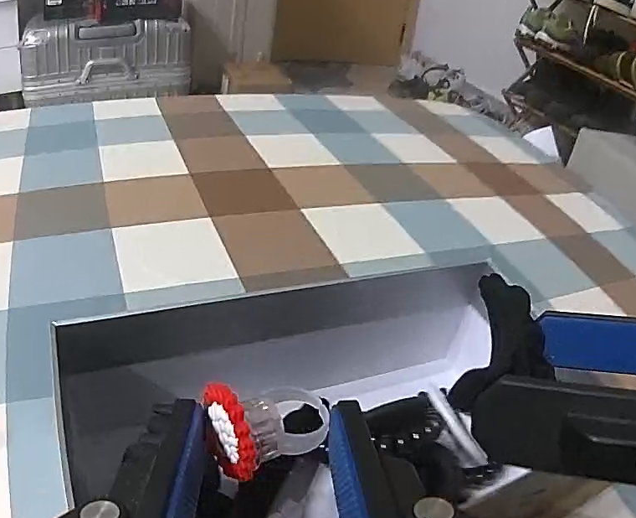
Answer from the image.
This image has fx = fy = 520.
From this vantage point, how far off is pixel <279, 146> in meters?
0.44 metres
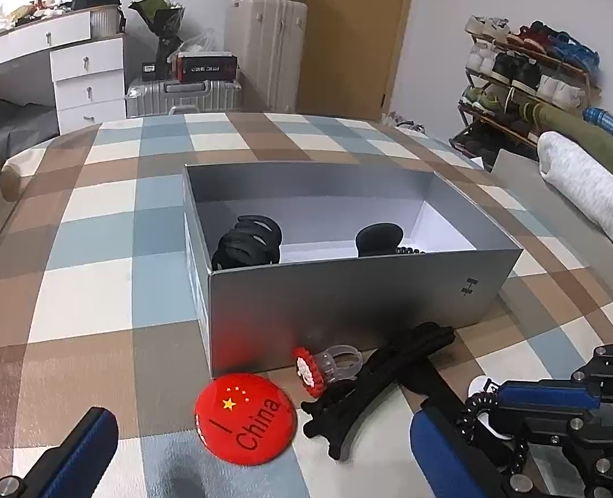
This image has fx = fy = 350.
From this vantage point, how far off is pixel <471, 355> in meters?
0.19 metres
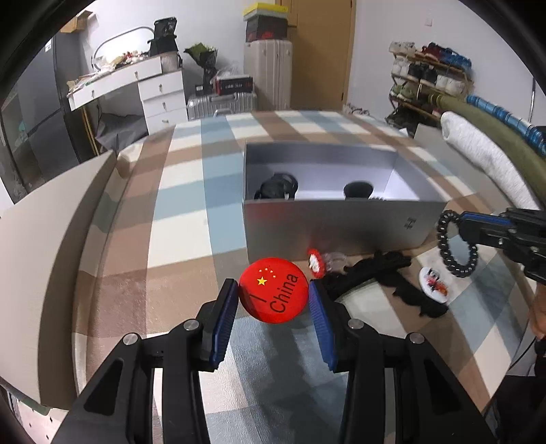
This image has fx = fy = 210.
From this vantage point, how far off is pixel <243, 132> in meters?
0.38 metres
